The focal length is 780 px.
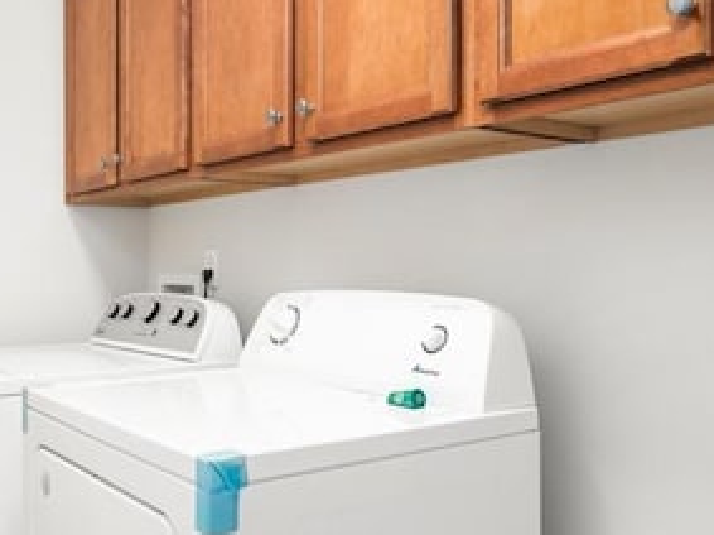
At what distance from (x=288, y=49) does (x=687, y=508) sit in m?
1.13

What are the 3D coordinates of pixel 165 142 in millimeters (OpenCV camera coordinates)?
(-520, -336, 2032)

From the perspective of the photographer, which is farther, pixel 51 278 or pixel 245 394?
pixel 51 278

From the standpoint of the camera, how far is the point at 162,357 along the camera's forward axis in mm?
2069

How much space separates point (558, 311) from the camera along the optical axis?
1.58m

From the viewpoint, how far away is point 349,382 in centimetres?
157

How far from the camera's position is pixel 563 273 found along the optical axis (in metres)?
1.57

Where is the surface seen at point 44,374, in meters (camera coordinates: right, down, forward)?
(-0.74, 0.25, 1.73)

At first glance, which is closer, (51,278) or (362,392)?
(362,392)

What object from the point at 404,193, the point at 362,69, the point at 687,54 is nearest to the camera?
the point at 687,54

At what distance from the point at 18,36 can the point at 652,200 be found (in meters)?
2.05

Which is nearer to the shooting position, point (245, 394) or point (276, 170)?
point (245, 394)

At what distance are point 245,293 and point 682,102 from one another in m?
1.36

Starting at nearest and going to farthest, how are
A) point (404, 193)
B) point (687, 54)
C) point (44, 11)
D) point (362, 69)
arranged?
point (687, 54)
point (362, 69)
point (404, 193)
point (44, 11)

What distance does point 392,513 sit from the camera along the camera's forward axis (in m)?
1.19

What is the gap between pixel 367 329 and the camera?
5.20 ft

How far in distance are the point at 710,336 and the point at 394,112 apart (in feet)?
2.09

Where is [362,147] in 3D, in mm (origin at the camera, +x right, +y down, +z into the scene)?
(1, -235, 1553)

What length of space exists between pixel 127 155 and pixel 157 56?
1.01ft

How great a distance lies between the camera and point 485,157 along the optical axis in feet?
5.59

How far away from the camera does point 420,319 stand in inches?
59.2

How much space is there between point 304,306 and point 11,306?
1.26 meters

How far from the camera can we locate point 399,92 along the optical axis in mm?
1426
